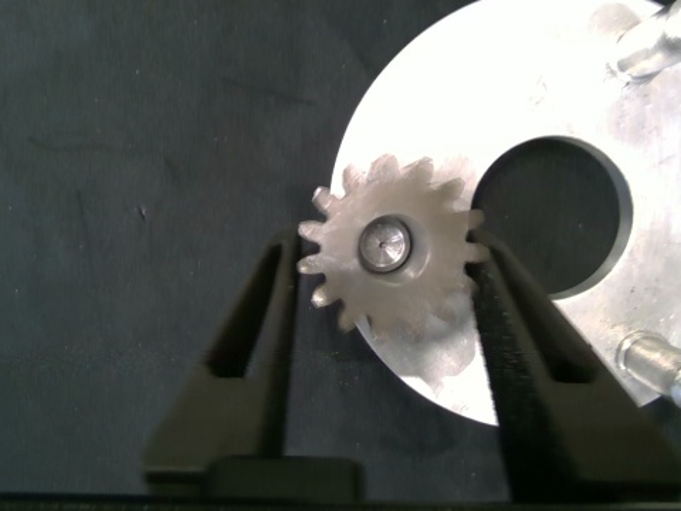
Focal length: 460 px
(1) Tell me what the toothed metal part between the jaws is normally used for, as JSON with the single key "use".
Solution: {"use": "transmitting rotation and torque between shafts by meshing with other toothed parts"}
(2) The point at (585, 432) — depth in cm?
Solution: 6.9 cm.
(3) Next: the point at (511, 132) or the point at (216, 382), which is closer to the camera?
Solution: The point at (216, 382).
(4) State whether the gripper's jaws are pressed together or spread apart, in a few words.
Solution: Spread apart.
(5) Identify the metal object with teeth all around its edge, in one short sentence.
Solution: It is a small metal spur gear.
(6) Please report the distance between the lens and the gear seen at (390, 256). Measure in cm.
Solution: 11.9 cm.
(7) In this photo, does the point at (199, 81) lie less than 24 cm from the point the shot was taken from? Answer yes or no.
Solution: Yes.
